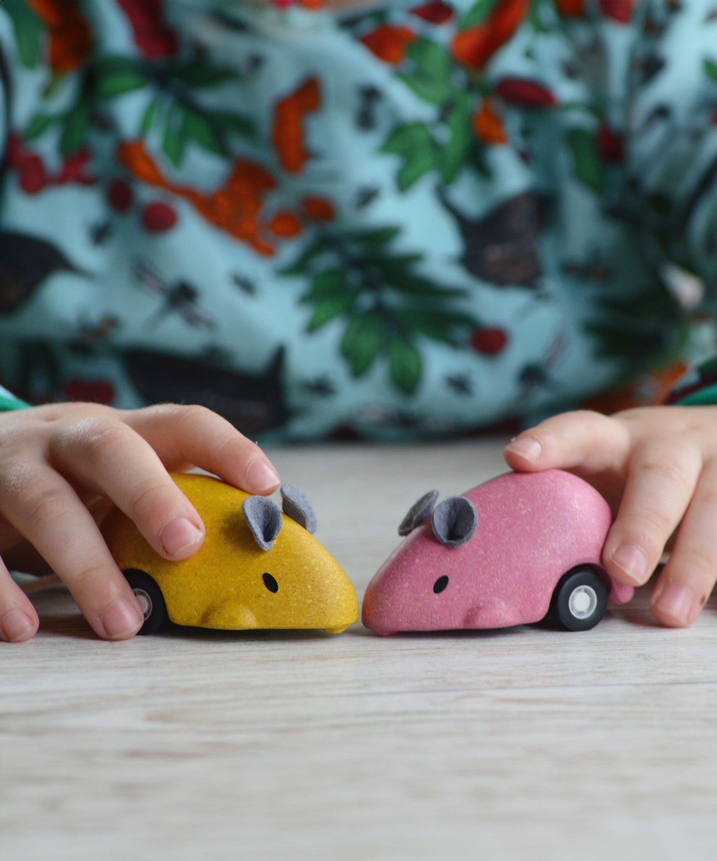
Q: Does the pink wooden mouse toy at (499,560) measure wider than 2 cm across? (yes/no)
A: Yes
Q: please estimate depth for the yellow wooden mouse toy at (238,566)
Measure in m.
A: 0.390
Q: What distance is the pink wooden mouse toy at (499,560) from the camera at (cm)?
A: 39.0
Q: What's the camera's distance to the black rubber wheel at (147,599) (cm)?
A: 39.6
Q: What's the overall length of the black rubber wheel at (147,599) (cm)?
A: 1.9
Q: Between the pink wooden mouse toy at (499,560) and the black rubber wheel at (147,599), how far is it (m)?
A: 0.104
